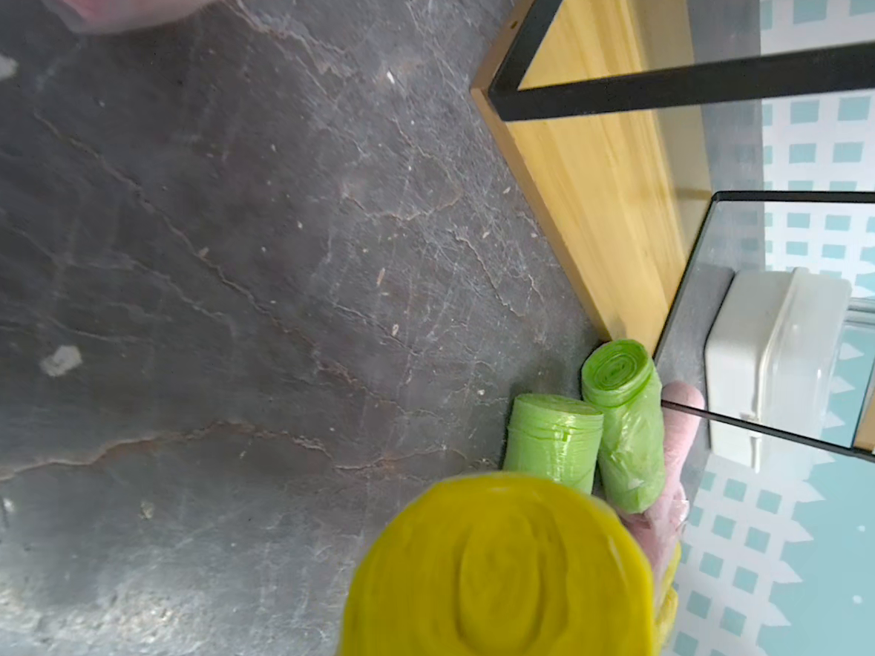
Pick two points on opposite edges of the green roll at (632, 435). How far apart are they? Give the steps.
Real span ≈ 13.4 cm
Edge pixels: (611, 341), (649, 506)
Span in pixels = sqrt((649 - 611)^2 + (506 - 341)^2) = 169 px
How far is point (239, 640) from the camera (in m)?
0.18
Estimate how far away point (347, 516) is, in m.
0.21
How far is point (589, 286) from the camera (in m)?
0.32
